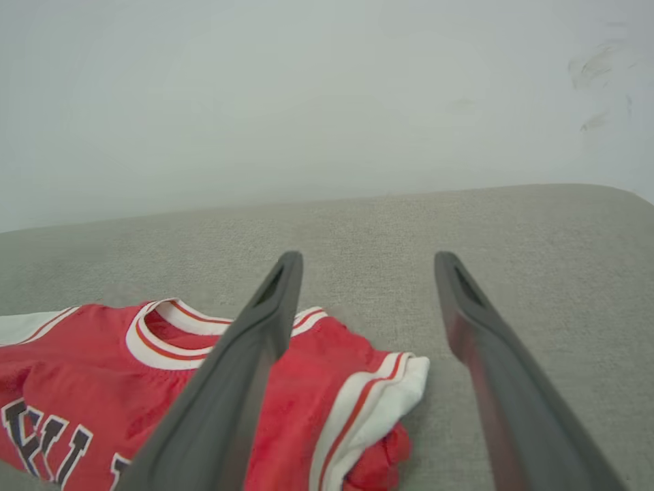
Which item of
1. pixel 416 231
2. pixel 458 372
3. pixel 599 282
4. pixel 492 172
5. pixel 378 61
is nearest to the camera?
pixel 458 372

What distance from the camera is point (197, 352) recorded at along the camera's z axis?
0.259 meters

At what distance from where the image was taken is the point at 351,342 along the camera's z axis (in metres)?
0.242

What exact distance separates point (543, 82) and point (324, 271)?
1.522 ft

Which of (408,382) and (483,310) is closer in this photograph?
(483,310)

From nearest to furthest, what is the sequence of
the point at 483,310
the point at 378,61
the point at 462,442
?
the point at 483,310, the point at 462,442, the point at 378,61

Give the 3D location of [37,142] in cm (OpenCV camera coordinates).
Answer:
(-54.8, -19.5, 66.8)

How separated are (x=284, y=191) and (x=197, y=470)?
2.016 feet

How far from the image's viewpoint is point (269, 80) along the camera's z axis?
538 mm

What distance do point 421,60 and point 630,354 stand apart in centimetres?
46.1

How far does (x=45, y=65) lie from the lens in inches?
22.70

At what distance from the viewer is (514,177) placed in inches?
22.35

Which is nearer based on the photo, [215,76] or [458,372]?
[458,372]

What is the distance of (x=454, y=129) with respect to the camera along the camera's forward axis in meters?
0.539

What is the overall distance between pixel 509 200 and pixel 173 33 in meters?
0.545

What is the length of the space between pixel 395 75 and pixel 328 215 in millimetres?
266

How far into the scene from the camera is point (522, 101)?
0.496m

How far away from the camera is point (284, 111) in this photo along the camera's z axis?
564 mm

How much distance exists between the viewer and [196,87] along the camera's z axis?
0.563 m

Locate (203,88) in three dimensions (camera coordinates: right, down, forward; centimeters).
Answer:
(-20.1, -25.7, 56.1)

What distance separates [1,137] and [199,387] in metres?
0.884

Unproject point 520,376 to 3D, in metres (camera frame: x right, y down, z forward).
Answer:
(0.039, 0.026, 0.063)

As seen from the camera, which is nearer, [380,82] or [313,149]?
[380,82]
